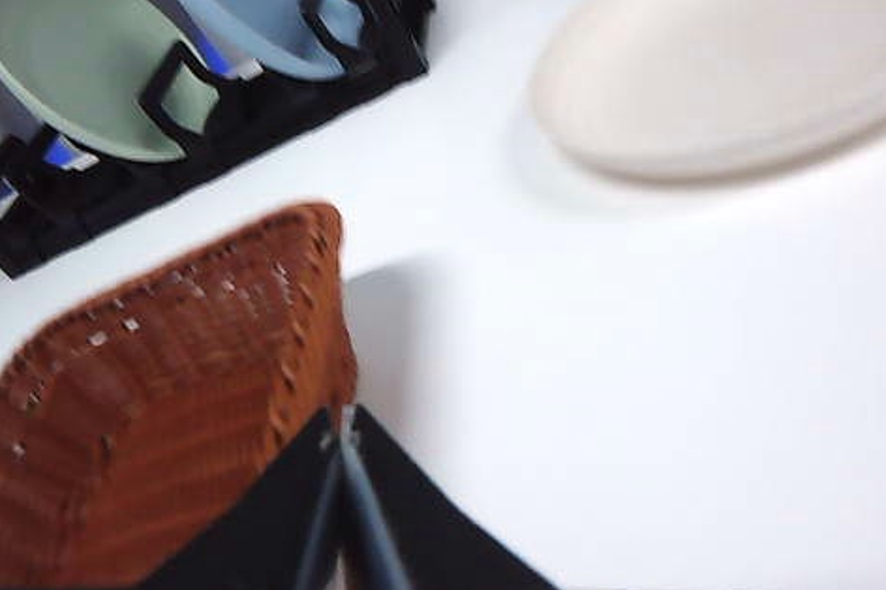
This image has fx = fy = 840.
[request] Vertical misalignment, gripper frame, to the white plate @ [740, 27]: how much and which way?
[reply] 3.3 cm up
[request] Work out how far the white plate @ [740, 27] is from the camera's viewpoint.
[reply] 39.9 cm
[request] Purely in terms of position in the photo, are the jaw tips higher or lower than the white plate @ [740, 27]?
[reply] lower
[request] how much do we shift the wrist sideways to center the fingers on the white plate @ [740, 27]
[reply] 18.8 cm right
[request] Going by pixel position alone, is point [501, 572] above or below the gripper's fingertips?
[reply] below
